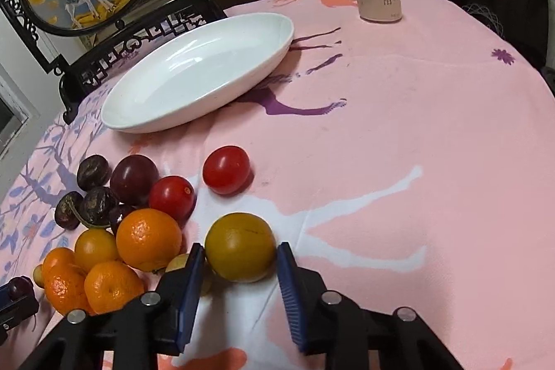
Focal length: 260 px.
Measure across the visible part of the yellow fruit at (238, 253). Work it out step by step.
Physical size ~ 3.4 cm
Edges: (233, 282), (246, 213)
Size in pixels = sqrt((246 - 233)**2 + (282 - 213)**2) = 70 px
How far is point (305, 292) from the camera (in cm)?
8.2
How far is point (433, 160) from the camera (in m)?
0.13
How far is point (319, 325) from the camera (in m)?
0.07
